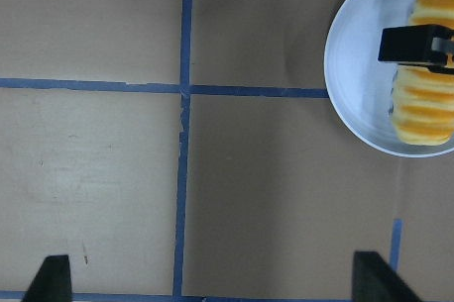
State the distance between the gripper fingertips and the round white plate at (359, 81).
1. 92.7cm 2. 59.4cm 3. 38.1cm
3. 38.1cm
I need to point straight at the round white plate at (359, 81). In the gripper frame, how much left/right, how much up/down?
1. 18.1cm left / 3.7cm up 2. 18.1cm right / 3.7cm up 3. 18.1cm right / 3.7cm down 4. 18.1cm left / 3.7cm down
2. 18.1cm right / 3.7cm up
